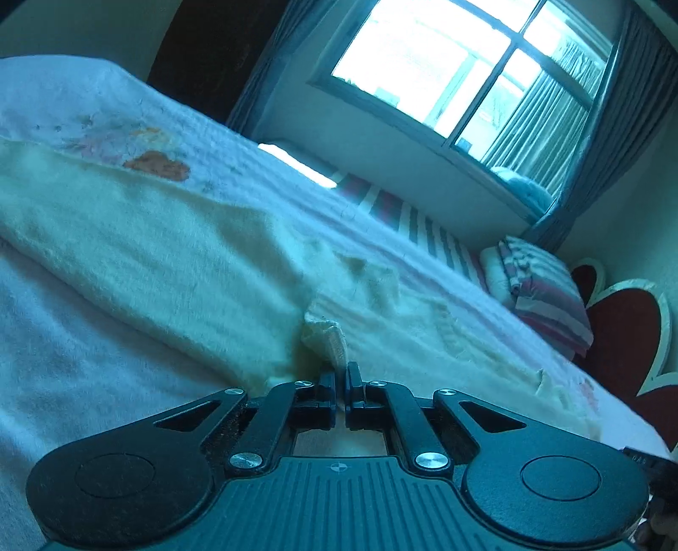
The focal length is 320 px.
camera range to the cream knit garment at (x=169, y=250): 162 millimetres
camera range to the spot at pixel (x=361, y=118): 1603 millimetres
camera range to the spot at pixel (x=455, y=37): 1319 millimetres
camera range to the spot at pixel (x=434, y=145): 1610 millimetres
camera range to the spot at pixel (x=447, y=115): 1592 millimetres
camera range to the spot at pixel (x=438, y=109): 1594 millimetres
